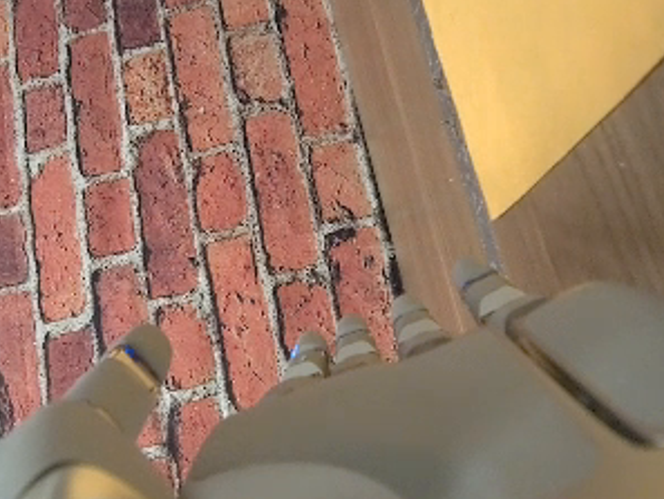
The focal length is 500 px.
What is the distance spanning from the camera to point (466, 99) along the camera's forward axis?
26.2 cm

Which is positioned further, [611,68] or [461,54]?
[461,54]

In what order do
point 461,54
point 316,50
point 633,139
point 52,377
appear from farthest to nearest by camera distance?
point 316,50
point 52,377
point 461,54
point 633,139

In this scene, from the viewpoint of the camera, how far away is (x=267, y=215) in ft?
1.825

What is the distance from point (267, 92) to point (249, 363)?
288mm

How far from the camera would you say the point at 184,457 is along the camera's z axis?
510 millimetres

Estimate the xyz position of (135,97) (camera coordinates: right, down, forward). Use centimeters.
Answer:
(-24.2, -17.0, 58.3)

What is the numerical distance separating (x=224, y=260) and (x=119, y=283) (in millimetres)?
123

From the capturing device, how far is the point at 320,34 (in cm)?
59.7

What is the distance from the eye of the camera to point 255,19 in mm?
601

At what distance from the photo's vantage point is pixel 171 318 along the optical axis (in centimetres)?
53.5

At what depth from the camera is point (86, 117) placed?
0.578 metres

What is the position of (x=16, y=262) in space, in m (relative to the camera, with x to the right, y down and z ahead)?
(-0.372, 0.014, 0.548)

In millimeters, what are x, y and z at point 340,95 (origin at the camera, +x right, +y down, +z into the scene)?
(7, -165, 584)

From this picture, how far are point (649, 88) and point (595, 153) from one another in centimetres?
3.0

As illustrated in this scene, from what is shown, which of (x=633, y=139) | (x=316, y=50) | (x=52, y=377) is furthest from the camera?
(x=316, y=50)

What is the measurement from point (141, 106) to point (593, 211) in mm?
532

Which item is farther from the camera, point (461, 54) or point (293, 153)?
point (293, 153)

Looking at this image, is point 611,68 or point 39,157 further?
point 39,157

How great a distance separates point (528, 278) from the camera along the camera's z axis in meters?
0.243

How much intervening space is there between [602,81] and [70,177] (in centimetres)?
56.6

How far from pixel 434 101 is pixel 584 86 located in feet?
0.483

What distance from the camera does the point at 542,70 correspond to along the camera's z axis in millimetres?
192
